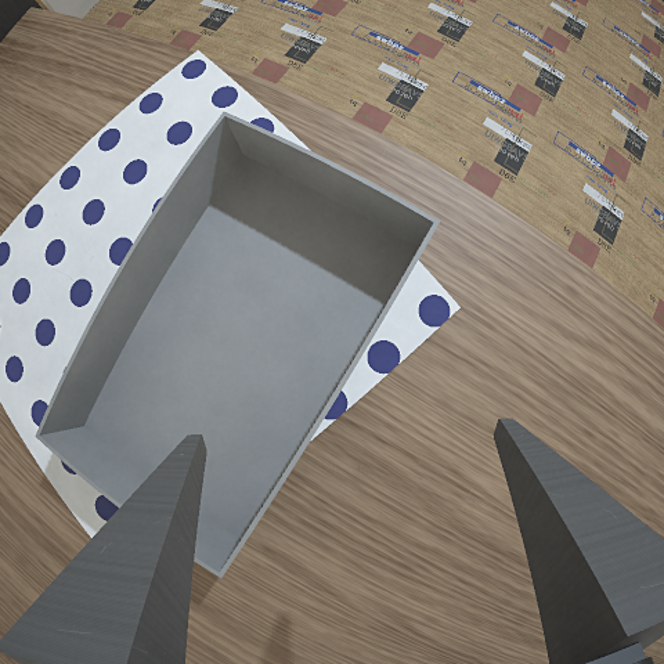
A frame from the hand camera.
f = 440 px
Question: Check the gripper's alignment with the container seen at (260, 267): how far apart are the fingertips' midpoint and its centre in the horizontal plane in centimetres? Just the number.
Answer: 9

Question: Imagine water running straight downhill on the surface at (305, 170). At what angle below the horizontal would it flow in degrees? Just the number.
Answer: 90

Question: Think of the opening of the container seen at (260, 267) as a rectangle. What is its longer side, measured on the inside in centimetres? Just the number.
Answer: 27

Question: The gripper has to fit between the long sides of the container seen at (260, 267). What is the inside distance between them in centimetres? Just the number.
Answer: 16

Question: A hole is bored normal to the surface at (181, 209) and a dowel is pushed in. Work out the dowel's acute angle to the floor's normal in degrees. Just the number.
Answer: 90

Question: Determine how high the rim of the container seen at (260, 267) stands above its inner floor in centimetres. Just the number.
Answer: 6

